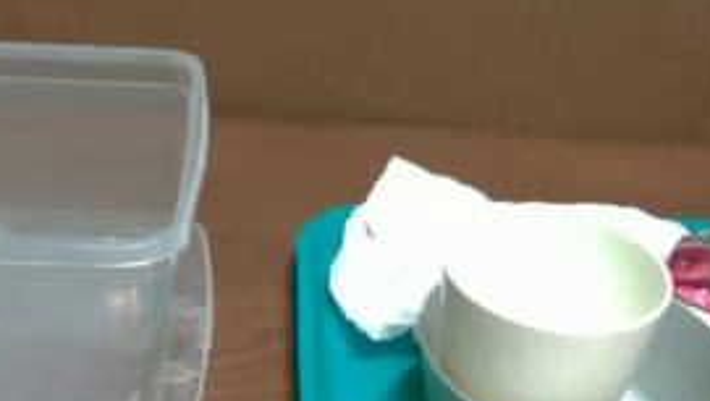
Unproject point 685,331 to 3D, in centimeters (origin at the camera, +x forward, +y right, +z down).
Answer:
(35.2, 13.0, 5.3)

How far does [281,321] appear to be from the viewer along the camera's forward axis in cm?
40.5

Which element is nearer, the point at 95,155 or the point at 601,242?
the point at 601,242

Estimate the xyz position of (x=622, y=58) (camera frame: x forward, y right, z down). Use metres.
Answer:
(0.623, 0.185, -0.098)

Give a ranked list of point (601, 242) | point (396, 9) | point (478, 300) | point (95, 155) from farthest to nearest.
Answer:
point (396, 9)
point (95, 155)
point (601, 242)
point (478, 300)

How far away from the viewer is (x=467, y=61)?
0.614 m

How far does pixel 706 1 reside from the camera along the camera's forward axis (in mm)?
607

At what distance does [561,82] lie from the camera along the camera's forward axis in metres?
0.628

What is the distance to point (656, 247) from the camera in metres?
0.420

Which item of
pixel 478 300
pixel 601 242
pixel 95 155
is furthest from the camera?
pixel 95 155

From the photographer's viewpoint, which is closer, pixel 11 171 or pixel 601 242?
pixel 601 242

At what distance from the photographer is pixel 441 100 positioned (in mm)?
628

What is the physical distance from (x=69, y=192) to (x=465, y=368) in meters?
0.242

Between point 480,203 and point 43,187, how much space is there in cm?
23.5

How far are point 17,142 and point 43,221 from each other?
0.046 m

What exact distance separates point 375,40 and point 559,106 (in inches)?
5.67

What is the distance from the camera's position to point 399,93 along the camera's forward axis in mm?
623

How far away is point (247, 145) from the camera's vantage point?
57.5 centimetres

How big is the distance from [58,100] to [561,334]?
0.267m

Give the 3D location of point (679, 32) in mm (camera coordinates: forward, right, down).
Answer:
(618, 222, -115)

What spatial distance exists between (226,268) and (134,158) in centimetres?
7.4

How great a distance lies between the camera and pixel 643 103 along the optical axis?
642 millimetres
